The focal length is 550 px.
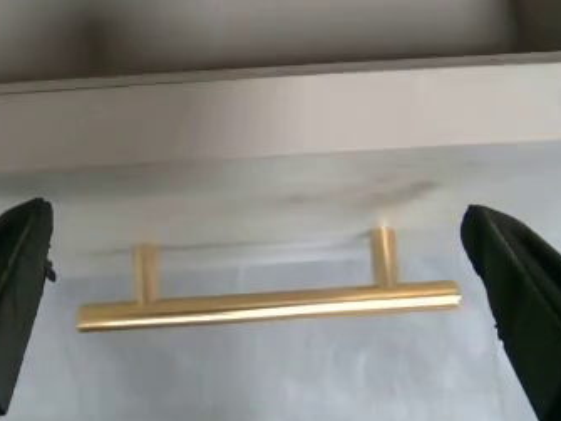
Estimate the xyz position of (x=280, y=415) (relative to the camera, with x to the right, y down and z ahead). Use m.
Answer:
(-0.001, 0.256, 0.683)

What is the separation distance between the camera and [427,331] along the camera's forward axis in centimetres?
71.6

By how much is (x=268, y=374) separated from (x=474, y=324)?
268mm

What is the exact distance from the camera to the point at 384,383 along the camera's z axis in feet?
2.305

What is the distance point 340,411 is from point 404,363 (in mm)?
101

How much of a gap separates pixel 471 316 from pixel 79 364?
0.500 metres

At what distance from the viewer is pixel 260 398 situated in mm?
684

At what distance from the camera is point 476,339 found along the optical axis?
28.40 inches

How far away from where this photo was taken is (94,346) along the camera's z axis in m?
0.676

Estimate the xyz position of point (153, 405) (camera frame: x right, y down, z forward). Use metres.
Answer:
(-0.160, 0.244, 0.669)

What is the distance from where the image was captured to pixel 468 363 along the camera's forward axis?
0.717 m

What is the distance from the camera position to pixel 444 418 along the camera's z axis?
705mm

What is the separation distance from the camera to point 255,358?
69.1 cm

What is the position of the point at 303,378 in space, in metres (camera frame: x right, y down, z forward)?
(0.028, 0.211, 0.693)

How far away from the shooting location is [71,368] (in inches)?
26.34
